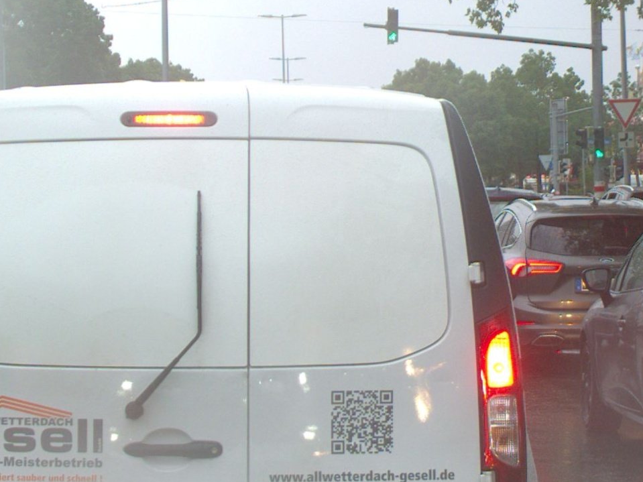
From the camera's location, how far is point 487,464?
551 cm

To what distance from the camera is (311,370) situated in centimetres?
548

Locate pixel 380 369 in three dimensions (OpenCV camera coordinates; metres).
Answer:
(0.14, 0.30, 5.50)

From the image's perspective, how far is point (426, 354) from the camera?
551cm

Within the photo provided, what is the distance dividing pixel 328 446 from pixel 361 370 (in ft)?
0.65

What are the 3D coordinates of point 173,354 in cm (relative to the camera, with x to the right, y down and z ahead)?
(-35, 27, 548)

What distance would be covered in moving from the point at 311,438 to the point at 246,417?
0.16 metres

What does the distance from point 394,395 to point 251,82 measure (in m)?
0.82

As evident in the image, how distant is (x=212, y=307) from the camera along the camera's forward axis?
216 inches

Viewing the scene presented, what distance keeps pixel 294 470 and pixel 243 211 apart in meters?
0.63

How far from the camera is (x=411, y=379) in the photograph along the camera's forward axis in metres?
5.53

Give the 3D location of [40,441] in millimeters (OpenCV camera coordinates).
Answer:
(-669, 474, 5470)

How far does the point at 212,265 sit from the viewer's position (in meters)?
5.51

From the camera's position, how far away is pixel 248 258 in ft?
18.0

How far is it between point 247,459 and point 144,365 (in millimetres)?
333

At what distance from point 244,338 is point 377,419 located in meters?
0.37

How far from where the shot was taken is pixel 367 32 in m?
5.52

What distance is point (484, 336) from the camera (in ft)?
18.2
